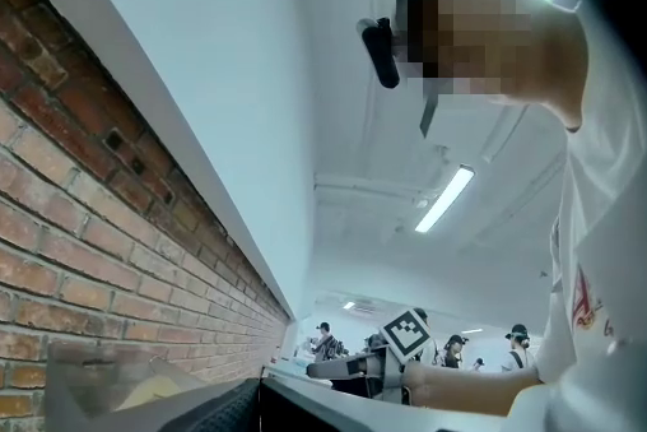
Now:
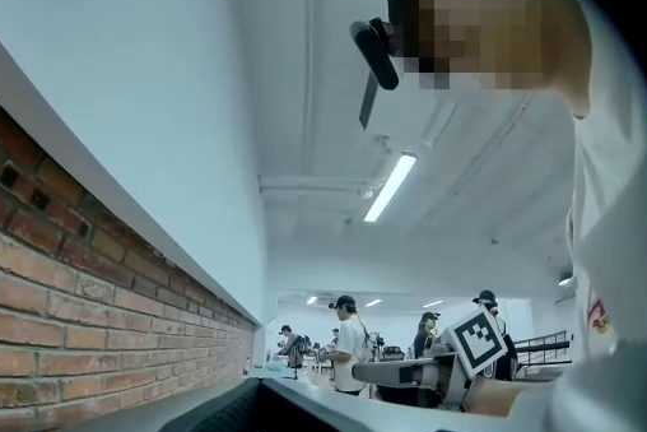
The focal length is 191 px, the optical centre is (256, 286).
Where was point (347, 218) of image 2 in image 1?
[398, 225]
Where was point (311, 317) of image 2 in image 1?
[345, 323]
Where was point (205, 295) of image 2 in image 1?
[253, 276]
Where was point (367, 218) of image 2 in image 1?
[418, 228]
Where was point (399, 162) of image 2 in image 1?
[456, 175]
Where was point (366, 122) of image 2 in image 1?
[426, 130]
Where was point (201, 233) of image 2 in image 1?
[262, 218]
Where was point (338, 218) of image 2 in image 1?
[389, 224]
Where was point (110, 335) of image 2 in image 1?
[173, 292]
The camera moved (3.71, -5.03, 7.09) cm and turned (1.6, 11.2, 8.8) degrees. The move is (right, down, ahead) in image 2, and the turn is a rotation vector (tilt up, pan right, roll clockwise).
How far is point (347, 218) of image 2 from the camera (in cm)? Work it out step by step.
In image 1: (398, 225)
Lens distortion: too large to triangulate
Depth ≈ 276.9 cm
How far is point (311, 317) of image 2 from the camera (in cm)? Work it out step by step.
In image 1: (345, 323)
Lens distortion: small
Without the rotation = (345, 323) rotated by (-1.6, -11.2, -8.8) degrees = (308, 315)
Parallax in x = 308 - 311 = -3 px, too small to triangulate
Depth ≈ 411.8 cm
